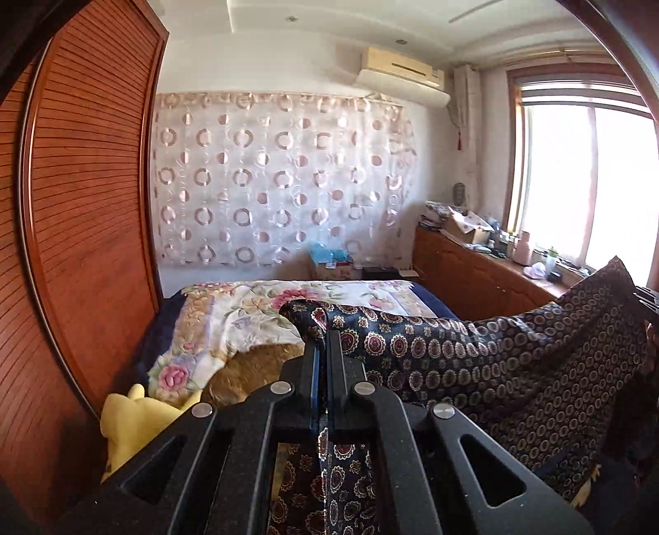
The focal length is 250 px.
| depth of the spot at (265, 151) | 1.76 m |
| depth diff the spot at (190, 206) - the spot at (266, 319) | 0.65 m |
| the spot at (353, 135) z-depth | 1.84 m |
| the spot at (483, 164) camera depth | 1.76 m |
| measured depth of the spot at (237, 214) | 1.89 m |
